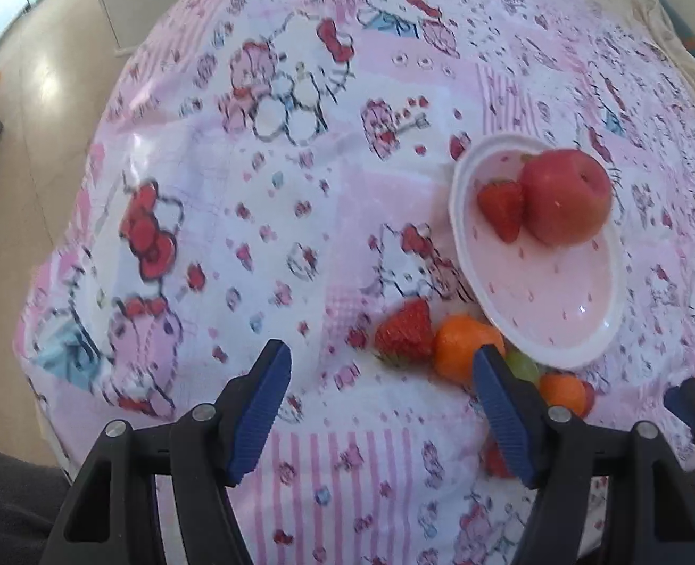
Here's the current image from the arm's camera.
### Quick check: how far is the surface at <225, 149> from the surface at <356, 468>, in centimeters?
19.7 cm

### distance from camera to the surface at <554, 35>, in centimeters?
31.1 cm

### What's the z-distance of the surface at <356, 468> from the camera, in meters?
0.149 m

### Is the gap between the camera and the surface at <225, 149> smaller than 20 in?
yes

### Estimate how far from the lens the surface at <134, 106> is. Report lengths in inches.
7.0 in

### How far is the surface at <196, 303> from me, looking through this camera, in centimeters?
16.2 cm

